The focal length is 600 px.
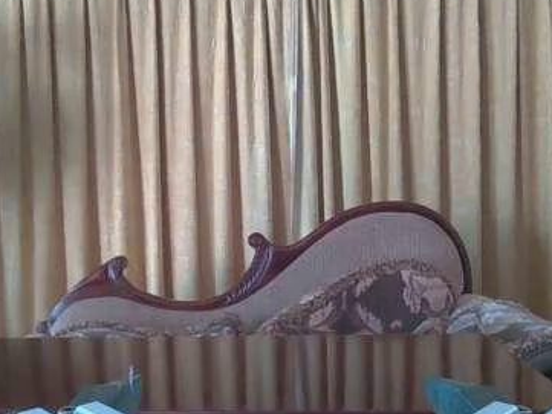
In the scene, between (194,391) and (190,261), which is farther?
(190,261)

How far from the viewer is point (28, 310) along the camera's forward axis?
2.947 m

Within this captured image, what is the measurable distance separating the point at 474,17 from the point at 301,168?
1.066m

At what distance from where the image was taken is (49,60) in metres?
2.939

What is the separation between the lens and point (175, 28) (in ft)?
9.551

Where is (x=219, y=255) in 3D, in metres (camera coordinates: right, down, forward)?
(-0.274, 0.240, 2.891)

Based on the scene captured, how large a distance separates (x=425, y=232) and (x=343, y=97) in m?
0.907

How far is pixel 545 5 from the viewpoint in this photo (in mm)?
2852

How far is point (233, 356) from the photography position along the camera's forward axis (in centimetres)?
98.6

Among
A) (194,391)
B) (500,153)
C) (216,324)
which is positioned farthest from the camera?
(500,153)

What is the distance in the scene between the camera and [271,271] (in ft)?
7.717

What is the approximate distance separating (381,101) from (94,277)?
1551 mm

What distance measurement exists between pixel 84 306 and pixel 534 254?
2043mm

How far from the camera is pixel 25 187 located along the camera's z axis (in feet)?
9.638

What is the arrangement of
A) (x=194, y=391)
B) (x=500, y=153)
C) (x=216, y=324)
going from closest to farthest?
(x=194, y=391), (x=216, y=324), (x=500, y=153)

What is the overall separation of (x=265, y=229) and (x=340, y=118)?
0.644 metres

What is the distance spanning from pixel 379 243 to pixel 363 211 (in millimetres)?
149

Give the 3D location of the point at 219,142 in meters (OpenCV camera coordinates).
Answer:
(-0.270, -0.303, 2.879)

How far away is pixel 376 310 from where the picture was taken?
2.019 meters

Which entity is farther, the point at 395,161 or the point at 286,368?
the point at 395,161

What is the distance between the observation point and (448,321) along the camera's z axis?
1765mm

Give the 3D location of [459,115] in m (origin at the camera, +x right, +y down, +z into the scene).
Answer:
(0.858, -0.426, 2.867)

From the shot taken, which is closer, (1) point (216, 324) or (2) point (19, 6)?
(1) point (216, 324)
